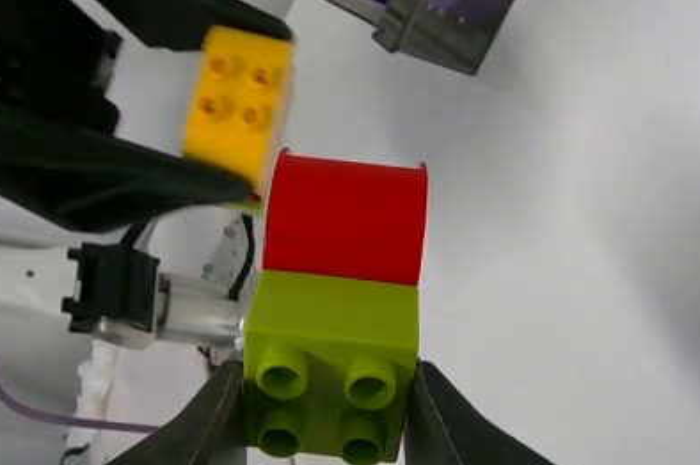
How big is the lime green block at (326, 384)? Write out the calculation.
Real size ≈ 3.4 cm
Opposite edges: (319, 452), (338, 280)
Size in the image = √((338 - 319)² + (452 - 280)²) = 173 px
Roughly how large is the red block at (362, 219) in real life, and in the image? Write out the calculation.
Real size ≈ 3.2 cm
Opposite edges: (267, 209), (426, 227)
Size in the image = √((426 - 267)² + (227 - 209)²) = 160 px
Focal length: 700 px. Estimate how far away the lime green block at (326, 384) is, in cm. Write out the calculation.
Distance from the camera = focal length × real size / size in the image = 700 × 3.4 / 173 = 13.8 cm
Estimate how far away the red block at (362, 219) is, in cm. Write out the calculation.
Distance from the camera = focal length × real size / size in the image = 700 × 3.2 / 160 = 14.0 cm
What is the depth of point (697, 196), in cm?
29.6
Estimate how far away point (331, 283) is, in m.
0.139
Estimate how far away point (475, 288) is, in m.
0.408
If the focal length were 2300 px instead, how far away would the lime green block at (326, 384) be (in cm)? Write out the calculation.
Distance from the camera = focal length × real size / size in the image = 2300 × 3.4 / 173 = 45.2 cm
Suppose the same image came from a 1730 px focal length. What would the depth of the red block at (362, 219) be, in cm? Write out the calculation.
Distance from the camera = focal length × real size / size in the image = 1730 × 3.2 / 160 = 34.6 cm
